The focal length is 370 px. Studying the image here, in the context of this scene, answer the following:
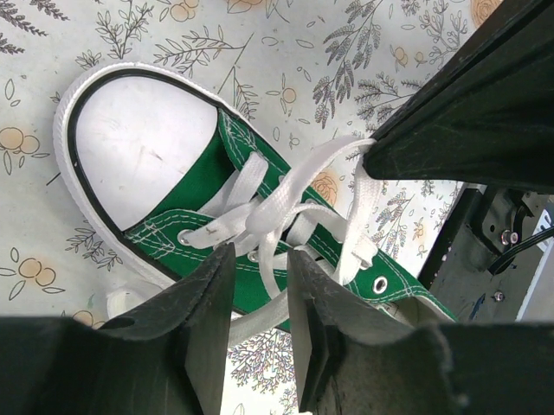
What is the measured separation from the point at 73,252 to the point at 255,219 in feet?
0.320

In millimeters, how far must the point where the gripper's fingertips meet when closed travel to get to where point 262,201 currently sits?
29

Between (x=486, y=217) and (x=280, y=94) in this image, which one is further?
(x=486, y=217)

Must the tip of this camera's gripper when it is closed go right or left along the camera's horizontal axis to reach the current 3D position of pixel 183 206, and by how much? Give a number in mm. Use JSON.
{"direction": "left", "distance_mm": 34}

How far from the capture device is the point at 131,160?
152 mm

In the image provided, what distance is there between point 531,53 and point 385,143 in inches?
1.91

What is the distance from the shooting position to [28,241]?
171mm

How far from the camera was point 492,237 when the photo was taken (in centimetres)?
32.2

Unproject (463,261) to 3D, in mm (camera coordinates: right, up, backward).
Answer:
(157, -46, -316)

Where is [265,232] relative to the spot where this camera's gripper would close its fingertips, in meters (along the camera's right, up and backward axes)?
(0.002, 0.010, -0.007)

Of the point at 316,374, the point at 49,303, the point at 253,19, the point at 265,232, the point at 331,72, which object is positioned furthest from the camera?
the point at 331,72

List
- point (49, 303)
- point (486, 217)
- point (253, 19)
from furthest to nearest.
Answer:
point (486, 217)
point (253, 19)
point (49, 303)

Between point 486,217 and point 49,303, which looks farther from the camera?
point 486,217

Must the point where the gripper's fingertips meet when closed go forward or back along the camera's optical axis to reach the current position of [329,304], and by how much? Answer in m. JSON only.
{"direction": "back", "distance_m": 0.062}

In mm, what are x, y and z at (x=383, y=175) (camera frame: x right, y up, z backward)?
(40, 12, -144)

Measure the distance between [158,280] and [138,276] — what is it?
1.7 cm

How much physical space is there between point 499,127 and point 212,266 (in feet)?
0.332

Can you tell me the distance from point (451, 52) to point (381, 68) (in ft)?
0.247

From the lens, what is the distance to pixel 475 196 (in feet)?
1.040

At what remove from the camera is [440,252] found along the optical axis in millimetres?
306

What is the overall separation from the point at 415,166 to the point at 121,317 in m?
0.111

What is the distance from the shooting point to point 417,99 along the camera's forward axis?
0.129 m

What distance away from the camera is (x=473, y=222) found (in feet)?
1.038

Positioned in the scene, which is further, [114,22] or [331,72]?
[331,72]

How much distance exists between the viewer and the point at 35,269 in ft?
0.568

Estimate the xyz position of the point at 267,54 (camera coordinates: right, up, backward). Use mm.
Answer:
(-6, 91, -223)

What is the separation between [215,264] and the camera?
119 mm
